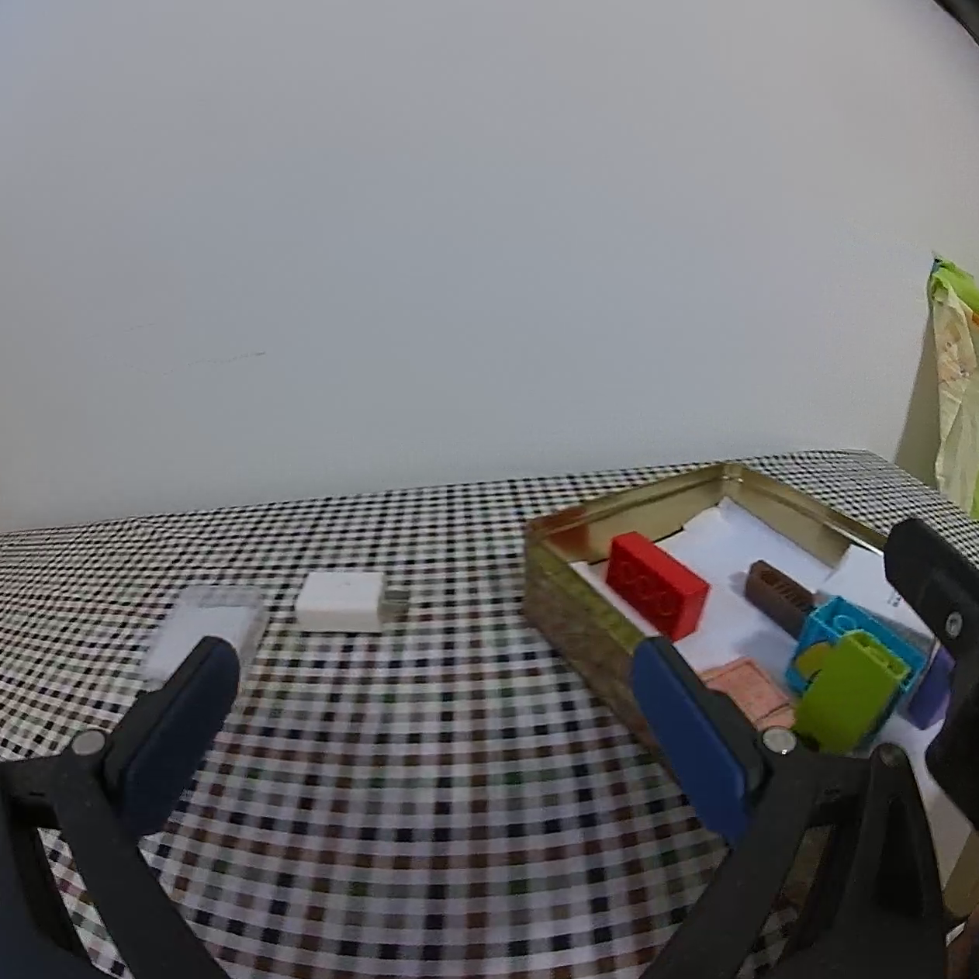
Would the NumPy slice img[:, :img.shape[1] // 2] include the white insert? -> Yes.
Which of the image's two halves, right or left, should you print if you want the white insert in the print? -> Left.
